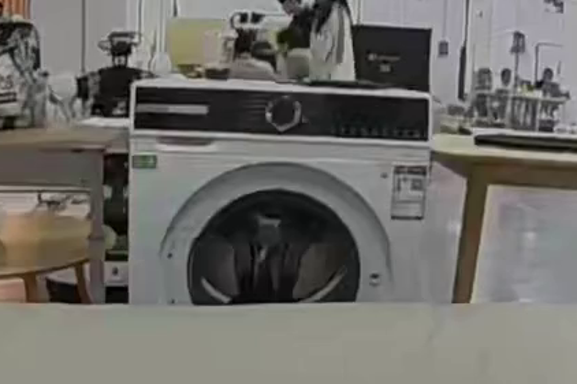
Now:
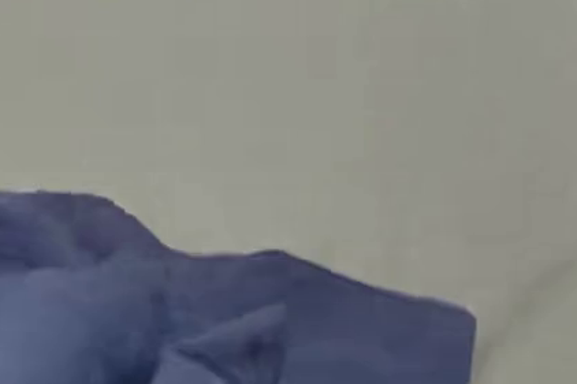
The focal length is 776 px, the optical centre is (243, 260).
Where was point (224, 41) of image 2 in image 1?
out of view
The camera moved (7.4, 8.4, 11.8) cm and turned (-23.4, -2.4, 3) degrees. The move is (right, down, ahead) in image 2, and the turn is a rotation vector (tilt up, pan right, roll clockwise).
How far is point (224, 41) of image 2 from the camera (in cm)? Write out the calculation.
In image 1: out of view, so can't triangulate
Depth by eye ≈ 44.1 cm
